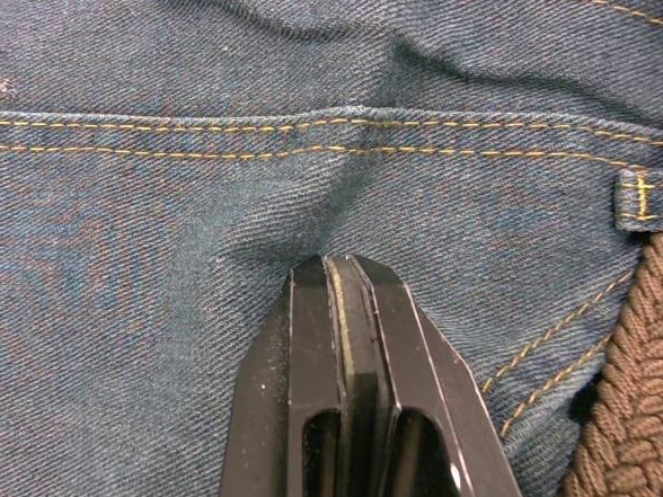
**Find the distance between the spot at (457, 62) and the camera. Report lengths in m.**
0.094 m or so.

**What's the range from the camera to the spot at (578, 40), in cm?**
Around 9.3 cm.

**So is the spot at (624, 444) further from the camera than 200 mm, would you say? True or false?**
False

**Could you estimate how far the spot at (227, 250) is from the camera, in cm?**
The depth is 9.3 cm.

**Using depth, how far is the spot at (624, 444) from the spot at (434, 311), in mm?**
Straight line: 39 mm.

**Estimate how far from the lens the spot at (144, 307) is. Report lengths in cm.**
It's 9.6 cm away.

